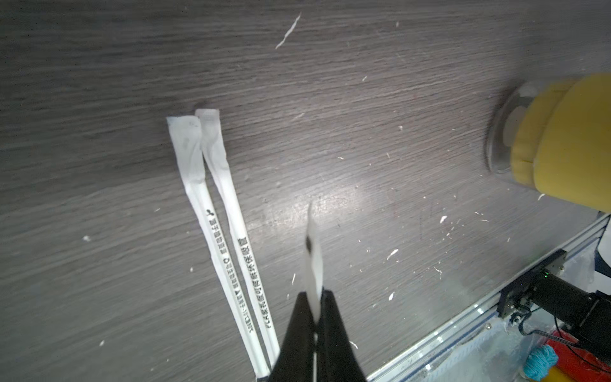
pixel (x=274, y=104) depth (from camera) (cm): 13.2
pixel (x=161, y=106) camera range (cm): 11.1
pixel (x=266, y=233) observed depth (cm): 15.7
point-to-point distance pixel (x=274, y=104)–pixel (x=504, y=53) (cm): 22.7
depth to pixel (x=303, y=209) (cm): 16.3
pixel (x=542, y=341) minus pixel (x=338, y=112) depth (cm): 45.2
pixel (x=504, y=53) distance from lens (cm): 20.1
